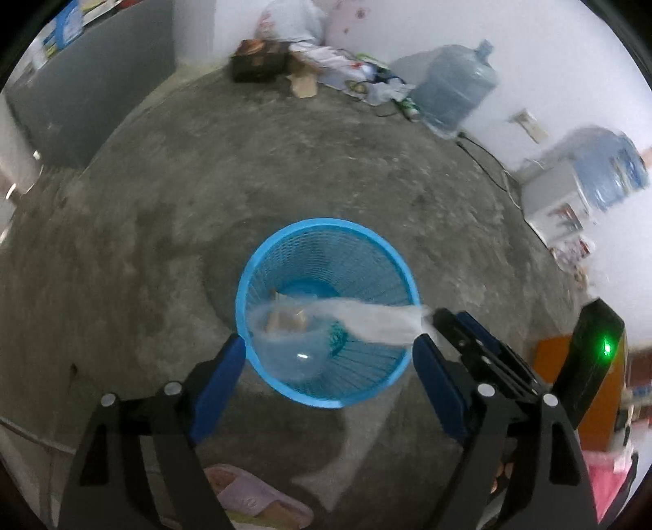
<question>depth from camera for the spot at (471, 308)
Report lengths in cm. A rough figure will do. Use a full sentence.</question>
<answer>From where the picture was taken, the spot at (471, 308) is about 63 cm away.</answer>
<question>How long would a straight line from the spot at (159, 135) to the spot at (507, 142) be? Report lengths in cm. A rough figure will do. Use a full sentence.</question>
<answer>Going straight from the spot at (159, 135) to the spot at (507, 142) covers 143 cm.</answer>
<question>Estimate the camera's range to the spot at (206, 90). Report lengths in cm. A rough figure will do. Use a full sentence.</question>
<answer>The spot at (206, 90) appears at a camera distance of 60 cm.</answer>
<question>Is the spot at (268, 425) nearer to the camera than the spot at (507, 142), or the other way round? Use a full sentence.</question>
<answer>Looking at the spot at (507, 142) and the spot at (268, 425), the camera sits closer to the spot at (268, 425).</answer>
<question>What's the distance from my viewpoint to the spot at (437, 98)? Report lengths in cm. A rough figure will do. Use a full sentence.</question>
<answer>The spot at (437, 98) lies at roughly 73 cm from the camera.</answer>
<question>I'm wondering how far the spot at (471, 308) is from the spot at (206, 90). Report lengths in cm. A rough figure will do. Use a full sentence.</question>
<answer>The distance separating the spot at (206, 90) and the spot at (471, 308) is roughly 108 cm.</answer>
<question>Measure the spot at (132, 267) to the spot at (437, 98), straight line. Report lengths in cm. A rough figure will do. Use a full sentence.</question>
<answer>The spot at (437, 98) lies at a distance from the spot at (132, 267) of about 113 cm.</answer>
